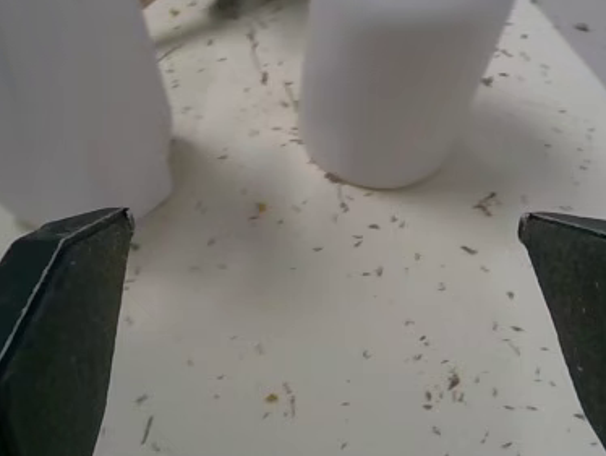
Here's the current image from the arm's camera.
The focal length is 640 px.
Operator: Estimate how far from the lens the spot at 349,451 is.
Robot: 0.231 m
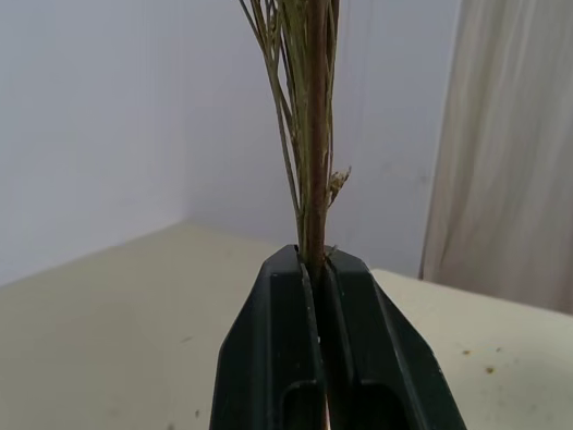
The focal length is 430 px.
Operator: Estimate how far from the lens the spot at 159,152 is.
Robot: 0.789 m
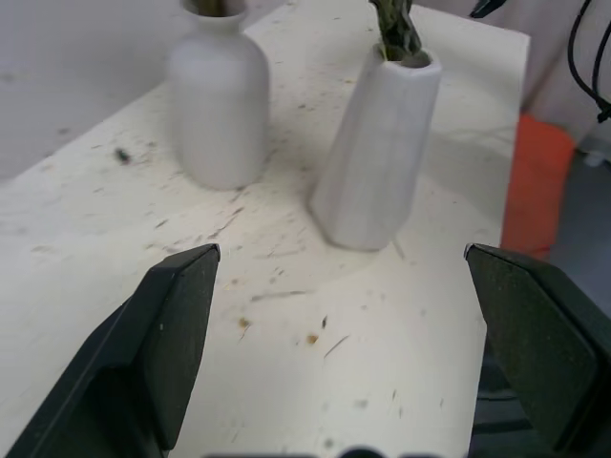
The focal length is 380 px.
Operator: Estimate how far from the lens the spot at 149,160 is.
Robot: 0.348 m
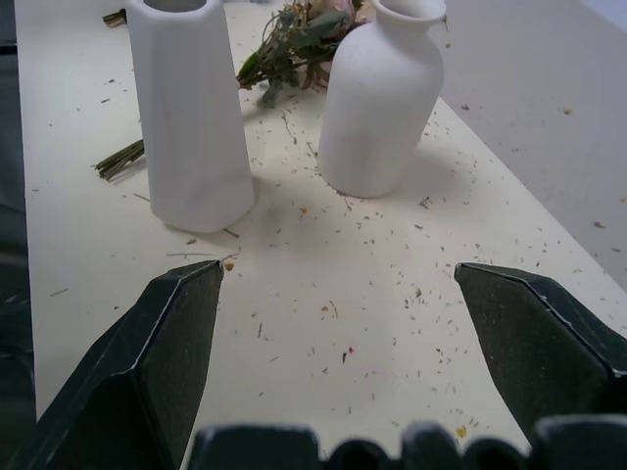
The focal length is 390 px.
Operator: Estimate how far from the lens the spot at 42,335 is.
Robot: 0.221 m
